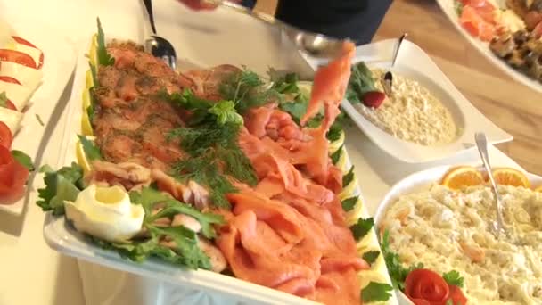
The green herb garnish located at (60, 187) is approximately 6 centimeters in width.
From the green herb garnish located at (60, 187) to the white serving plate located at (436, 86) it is 80 centimeters.
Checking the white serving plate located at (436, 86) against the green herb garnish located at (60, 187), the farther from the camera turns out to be the white serving plate.
